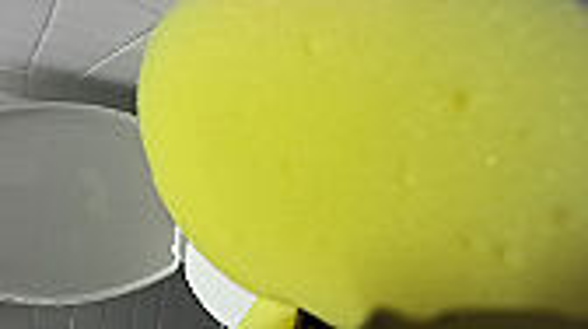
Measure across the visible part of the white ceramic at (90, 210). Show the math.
True size ~ 37.8 cm
Endpoints: (90, 106), (90, 299)
Apparent size = 299 - 106 = 193 px
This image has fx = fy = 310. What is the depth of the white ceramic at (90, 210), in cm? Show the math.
Depth = focal length * true size / apparent size = 310 * 37.8 / 193 = 60.7 cm
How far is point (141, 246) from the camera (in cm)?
64.9
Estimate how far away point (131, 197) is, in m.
0.67
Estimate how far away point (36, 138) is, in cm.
57.0
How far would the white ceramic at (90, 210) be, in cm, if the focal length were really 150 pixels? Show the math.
Depth = focal length * true size / apparent size = 150 * 37.8 / 193 = 29.4 cm
